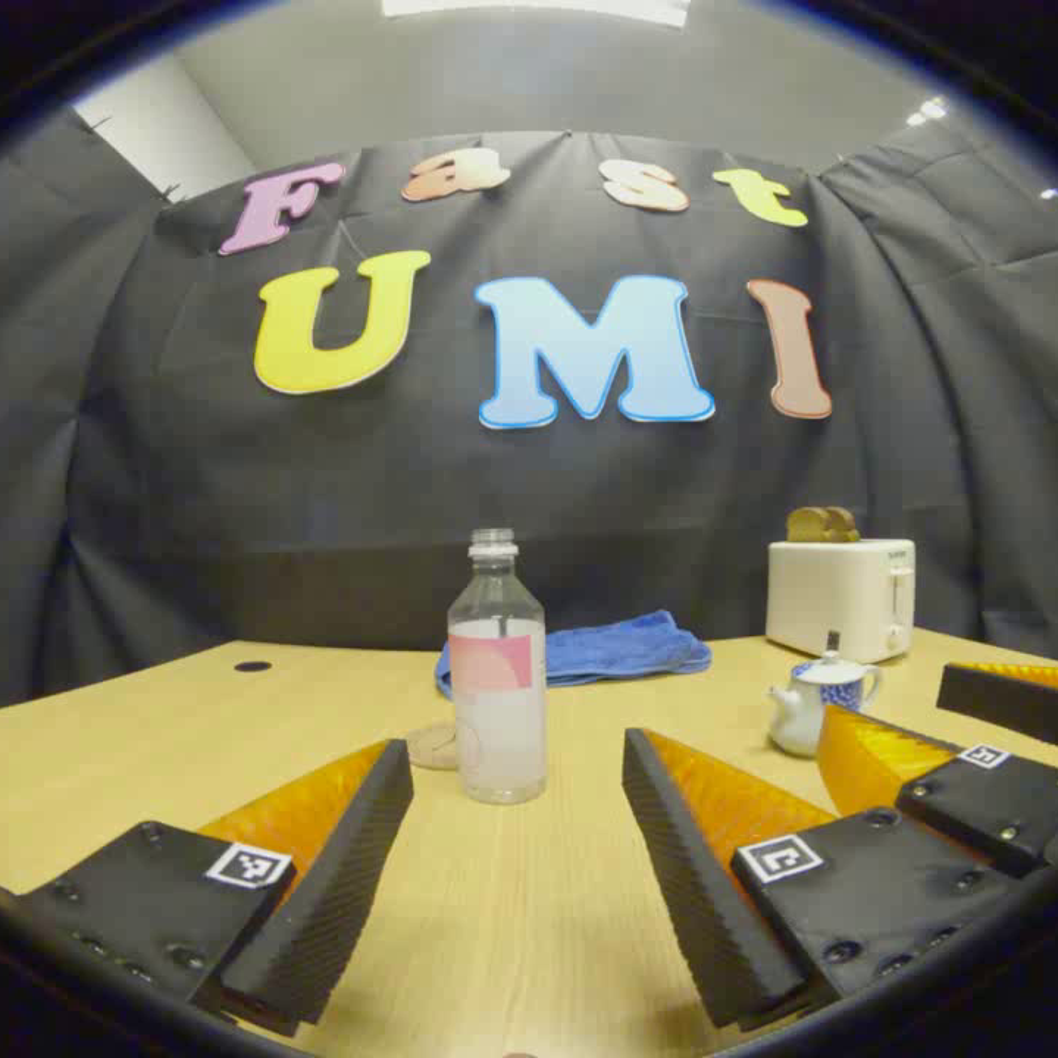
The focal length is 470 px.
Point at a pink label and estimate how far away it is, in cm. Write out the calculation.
Location: (492, 666)
Opposite edges: (450, 663), (531, 663)
Size in the image = 531 - 450 = 81 px
Actual size ≈ 5.1 cm
Distance from the camera = focal length × actual size / size in the image = 470 × 5.1 / 81 = 29.6 cm
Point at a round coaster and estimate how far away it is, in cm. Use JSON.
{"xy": [434, 739], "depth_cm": 39.3}
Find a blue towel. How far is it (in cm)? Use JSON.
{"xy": [637, 648], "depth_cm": 59.6}
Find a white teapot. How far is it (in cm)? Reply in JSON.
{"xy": [832, 681], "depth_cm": 27.1}
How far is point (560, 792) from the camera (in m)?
0.298
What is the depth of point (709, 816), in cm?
8.3
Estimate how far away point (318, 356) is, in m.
0.747
